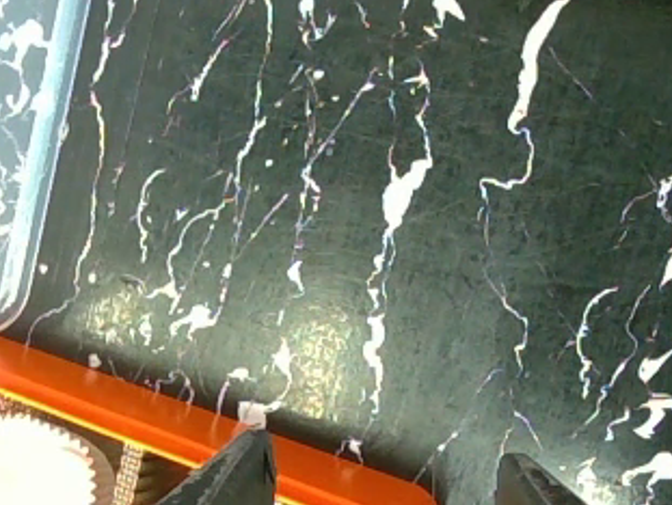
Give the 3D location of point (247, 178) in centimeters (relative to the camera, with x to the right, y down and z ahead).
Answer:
(-3.5, -2.9, 34.9)

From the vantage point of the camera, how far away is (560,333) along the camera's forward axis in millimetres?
296

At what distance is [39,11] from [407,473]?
25.8 centimetres

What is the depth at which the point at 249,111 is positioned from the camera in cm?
35.1

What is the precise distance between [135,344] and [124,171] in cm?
7.4

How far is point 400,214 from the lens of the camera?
12.72 inches

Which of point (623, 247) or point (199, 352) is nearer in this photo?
point (623, 247)

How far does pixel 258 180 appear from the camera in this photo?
0.35 meters

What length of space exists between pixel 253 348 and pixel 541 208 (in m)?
0.13

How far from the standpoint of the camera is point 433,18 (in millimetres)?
325

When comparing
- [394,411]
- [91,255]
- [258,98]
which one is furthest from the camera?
[91,255]

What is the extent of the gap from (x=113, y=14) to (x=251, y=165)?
9.5cm

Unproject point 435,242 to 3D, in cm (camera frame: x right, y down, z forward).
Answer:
(3.7, -0.3, 31.7)

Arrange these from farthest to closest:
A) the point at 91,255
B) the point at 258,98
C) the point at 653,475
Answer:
1. the point at 91,255
2. the point at 258,98
3. the point at 653,475

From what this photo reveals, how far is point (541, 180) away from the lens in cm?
30.4

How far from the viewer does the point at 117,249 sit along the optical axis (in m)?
0.37

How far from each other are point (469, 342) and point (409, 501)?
0.06 meters

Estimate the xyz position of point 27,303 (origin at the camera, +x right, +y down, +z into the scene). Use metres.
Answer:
(-0.138, 0.023, 0.386)

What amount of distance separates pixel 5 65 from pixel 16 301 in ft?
0.35

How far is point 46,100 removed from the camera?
15.30 inches

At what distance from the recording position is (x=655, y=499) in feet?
0.91

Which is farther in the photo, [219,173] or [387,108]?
[219,173]

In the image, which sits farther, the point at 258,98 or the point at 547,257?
the point at 258,98
